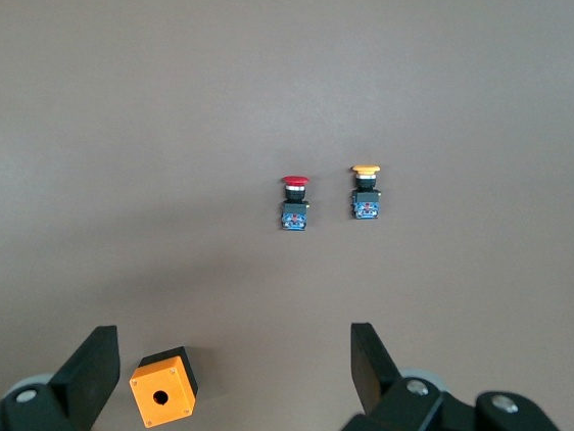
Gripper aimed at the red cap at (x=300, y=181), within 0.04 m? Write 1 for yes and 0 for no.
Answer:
0
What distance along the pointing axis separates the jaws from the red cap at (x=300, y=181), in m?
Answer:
0.42 m.
